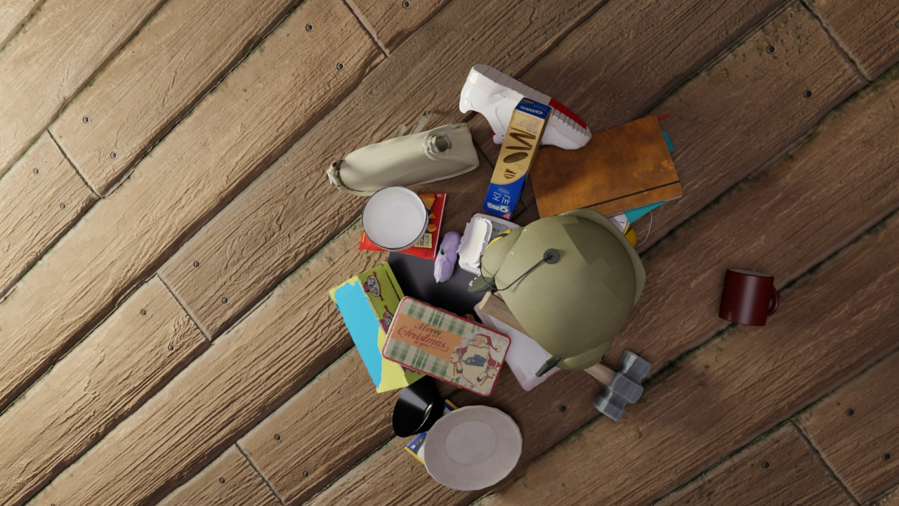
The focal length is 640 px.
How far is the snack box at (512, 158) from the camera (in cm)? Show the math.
Edge pixels: (535, 101), (494, 215)
Real span across the line of sight ≈ 20.7 cm
Apparent span = √((535 - 494)² + (215 - 101)²) = 121 px
Distance = focal length · real span / apparent span = 640 · 20.7 / 121 = 109.5 cm
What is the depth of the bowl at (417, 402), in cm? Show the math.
Edge pixels: (417, 380), (417, 434)
Real span across the line of sight ≈ 10.2 cm
Apparent span = 434 - 380 = 54 px
Distance = focal length · real span / apparent span = 640 · 10.2 / 54 = 120.9 cm
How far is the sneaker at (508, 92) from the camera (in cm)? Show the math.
Edge pixels: (463, 85), (584, 146)
Real span across the line of sight ≈ 23.7 cm
Apparent span = √((584 - 463)² + (146 - 85)²) = 136 px
Distance = focal length · real span / apparent span = 640 · 23.7 / 136 = 111.5 cm
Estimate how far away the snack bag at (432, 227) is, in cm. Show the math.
Edge pixels: (362, 230), (441, 230)
Real span across the line of sight ≈ 14.5 cm
Apparent span = 441 - 362 = 79 px
Distance = focal length · real span / apparent span = 640 · 14.5 / 79 = 117.5 cm
